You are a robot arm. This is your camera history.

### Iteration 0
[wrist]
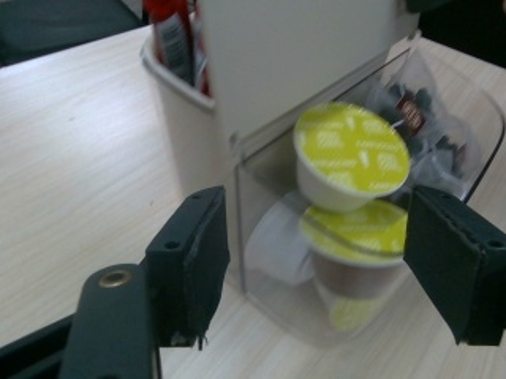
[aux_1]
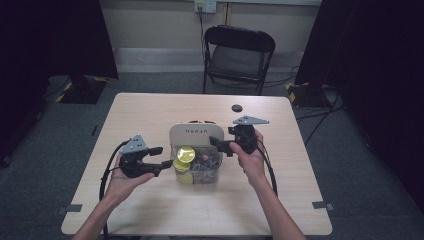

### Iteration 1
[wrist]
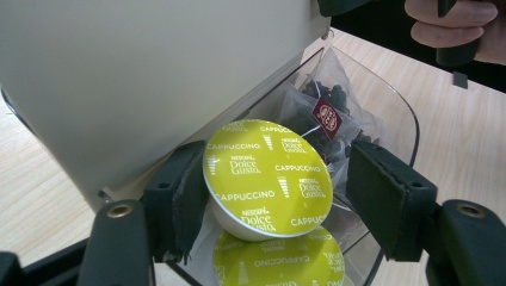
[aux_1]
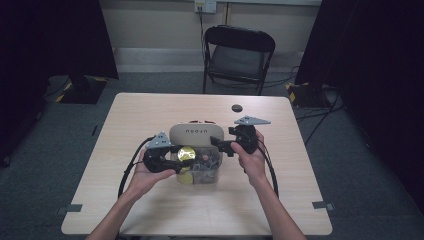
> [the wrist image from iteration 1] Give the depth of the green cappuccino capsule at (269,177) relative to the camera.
8.7 cm
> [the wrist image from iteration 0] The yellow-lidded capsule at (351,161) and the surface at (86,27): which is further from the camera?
The surface at (86,27)
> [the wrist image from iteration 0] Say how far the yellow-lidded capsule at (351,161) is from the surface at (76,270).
19.6 cm
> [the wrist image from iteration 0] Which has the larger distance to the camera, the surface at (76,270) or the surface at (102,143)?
The surface at (102,143)
